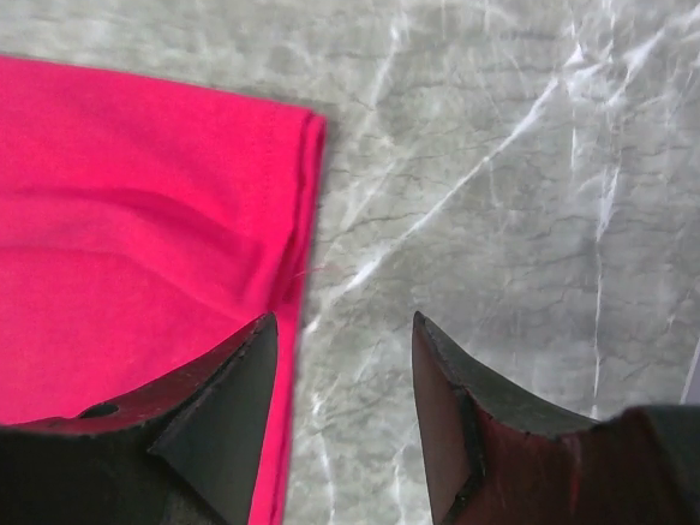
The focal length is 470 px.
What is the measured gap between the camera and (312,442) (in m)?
0.222

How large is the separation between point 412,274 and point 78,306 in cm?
14.8

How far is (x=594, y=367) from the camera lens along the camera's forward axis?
0.706 feet

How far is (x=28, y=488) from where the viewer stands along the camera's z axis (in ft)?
0.147

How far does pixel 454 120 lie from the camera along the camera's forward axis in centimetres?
19.8

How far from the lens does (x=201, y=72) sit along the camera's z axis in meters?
0.195

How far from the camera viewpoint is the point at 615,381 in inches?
8.51

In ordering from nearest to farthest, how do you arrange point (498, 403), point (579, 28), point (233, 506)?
point (498, 403), point (233, 506), point (579, 28)

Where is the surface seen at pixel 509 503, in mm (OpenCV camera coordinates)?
(20, 31, 59)

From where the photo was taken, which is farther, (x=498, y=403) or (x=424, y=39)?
(x=424, y=39)

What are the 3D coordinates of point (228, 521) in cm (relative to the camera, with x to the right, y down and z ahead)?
(-2.5, 5.3, 9.7)

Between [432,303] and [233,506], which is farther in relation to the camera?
[432,303]

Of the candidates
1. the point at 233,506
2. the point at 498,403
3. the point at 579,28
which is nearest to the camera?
the point at 498,403

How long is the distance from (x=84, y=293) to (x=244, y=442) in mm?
138

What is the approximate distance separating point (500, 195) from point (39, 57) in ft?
0.656

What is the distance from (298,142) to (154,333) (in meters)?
0.105

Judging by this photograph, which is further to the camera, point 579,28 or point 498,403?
point 579,28

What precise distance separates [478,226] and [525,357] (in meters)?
0.065

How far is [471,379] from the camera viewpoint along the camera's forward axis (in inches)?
3.64

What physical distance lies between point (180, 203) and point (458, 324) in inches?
5.19

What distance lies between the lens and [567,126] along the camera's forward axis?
7.78 inches

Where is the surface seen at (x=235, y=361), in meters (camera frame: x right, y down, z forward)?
(-0.025, 0.022, 0.104)

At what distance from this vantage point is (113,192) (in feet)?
0.655
